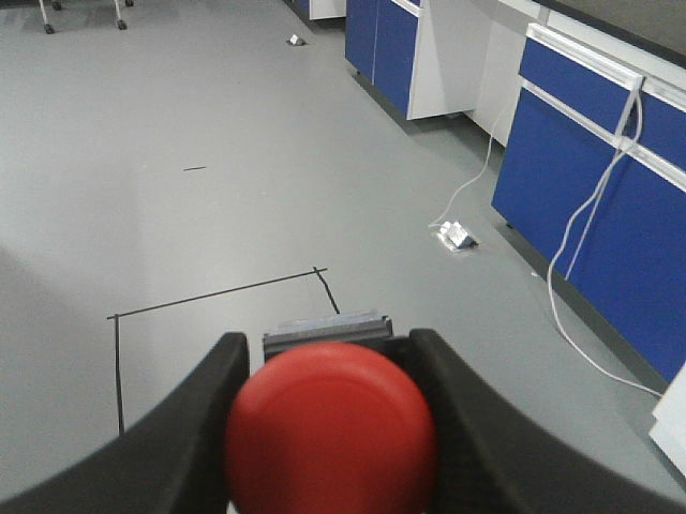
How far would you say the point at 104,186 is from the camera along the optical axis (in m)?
2.015

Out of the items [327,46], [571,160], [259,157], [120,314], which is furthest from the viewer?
[327,46]

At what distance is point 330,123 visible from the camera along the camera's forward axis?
2449mm

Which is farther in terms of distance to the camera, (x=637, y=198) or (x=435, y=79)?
(x=435, y=79)

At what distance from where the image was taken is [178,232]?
5.898 feet

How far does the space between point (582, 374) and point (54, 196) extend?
1831 mm

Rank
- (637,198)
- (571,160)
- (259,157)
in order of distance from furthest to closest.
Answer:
(259,157) > (571,160) > (637,198)

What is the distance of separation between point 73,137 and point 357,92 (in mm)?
1352

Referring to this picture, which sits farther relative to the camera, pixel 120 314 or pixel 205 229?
pixel 205 229

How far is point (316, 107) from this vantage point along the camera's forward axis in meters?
2.582

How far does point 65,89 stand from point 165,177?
1060mm

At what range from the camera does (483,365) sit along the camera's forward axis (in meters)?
1.394

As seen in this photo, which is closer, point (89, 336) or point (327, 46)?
point (89, 336)

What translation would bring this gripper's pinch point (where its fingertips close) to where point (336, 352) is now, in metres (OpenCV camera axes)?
(0.001, -0.009, -0.024)

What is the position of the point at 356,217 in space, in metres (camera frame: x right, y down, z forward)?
(0.091, -0.058, 1.884)

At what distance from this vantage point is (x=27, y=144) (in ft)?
7.418

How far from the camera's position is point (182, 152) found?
7.286 feet

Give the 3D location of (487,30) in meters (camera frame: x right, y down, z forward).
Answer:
(0.637, -0.831, 2.177)

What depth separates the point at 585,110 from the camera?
1305 millimetres

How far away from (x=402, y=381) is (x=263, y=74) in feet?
9.725

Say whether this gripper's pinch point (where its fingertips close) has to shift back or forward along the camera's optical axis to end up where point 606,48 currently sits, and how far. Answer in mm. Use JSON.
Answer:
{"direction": "forward", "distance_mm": 1100}

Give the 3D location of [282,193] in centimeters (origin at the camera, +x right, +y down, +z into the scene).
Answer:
(-18.2, -15.4, 199.8)

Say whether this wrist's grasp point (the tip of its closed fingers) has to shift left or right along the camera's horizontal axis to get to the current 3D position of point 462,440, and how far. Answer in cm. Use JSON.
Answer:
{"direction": "right", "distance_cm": 1.9}

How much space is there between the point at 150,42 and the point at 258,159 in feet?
5.233

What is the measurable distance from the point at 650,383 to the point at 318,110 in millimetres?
1766

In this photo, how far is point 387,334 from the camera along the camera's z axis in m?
0.120

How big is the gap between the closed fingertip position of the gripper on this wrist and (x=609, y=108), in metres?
1.328
